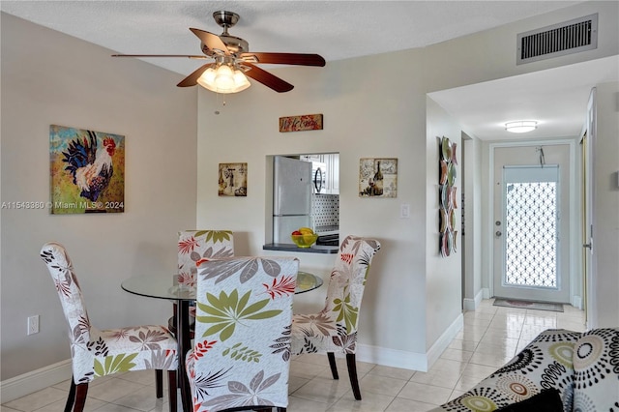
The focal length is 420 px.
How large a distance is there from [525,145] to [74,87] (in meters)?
5.06

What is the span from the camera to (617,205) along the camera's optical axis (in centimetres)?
271

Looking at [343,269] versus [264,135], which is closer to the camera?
[343,269]

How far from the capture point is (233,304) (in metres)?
1.78

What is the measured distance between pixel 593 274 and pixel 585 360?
2.16 m

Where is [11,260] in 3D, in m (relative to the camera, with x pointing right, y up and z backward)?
(-1.92, -0.35, -2.71)

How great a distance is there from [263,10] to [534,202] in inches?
174

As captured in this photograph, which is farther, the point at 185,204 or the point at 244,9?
the point at 185,204

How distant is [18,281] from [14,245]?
24 centimetres

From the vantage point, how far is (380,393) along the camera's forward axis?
2811 millimetres

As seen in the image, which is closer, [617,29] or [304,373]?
[617,29]

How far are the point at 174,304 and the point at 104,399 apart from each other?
771 mm

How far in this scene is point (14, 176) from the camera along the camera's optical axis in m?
2.72

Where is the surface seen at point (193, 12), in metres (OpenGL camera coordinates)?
(-0.72, 1.20, -2.60)

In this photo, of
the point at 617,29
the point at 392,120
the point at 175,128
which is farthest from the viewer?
the point at 175,128

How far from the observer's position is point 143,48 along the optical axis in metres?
3.27

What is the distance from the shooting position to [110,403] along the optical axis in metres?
2.63

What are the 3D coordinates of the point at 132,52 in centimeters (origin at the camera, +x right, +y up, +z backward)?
(-143, 124, -339)

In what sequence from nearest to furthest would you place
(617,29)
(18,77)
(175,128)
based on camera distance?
(617,29)
(18,77)
(175,128)

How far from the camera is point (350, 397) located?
108 inches

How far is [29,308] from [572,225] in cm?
562

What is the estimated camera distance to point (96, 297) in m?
3.22

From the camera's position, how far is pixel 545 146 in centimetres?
533
